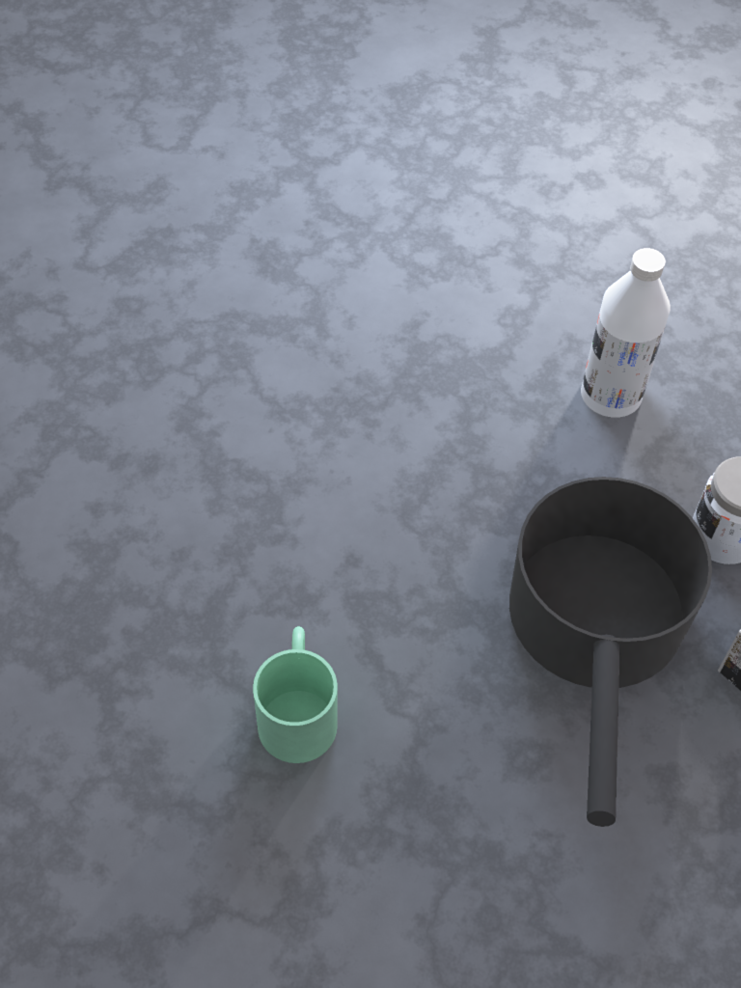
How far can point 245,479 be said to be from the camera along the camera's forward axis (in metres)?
1.28

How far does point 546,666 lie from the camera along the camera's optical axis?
1158 mm

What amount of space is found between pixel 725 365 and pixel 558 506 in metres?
0.32

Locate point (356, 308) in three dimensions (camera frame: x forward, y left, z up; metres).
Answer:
(1.410, 0.015, 0.205)

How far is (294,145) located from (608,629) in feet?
2.42

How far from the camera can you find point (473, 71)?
1648mm

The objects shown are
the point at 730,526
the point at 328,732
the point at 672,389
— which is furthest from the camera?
the point at 672,389

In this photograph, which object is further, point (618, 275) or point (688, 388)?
point (618, 275)

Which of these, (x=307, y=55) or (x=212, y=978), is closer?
(x=212, y=978)

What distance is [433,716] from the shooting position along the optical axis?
3.721ft

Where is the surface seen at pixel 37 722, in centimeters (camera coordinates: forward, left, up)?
(112.3, 29.3, -20.1)

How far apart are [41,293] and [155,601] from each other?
1.383 feet

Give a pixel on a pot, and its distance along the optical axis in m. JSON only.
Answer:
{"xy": [607, 586], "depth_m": 1.210}

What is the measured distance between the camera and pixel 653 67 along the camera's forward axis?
5.453 feet

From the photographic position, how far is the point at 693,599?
1.16m

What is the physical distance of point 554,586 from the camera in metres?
1.21

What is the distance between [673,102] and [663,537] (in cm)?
69.5

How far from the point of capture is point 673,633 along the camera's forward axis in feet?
3.57
